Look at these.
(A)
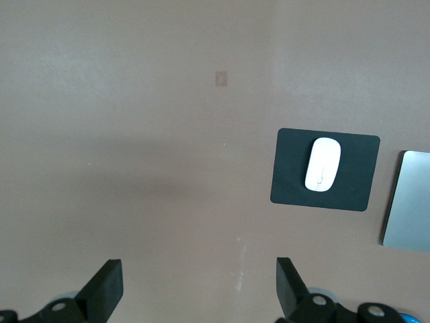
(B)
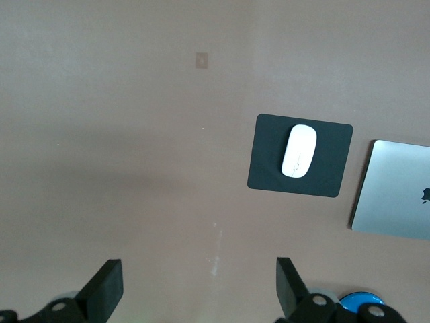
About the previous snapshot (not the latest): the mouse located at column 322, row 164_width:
5.9 cm
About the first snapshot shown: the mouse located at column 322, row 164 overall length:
11.3 cm
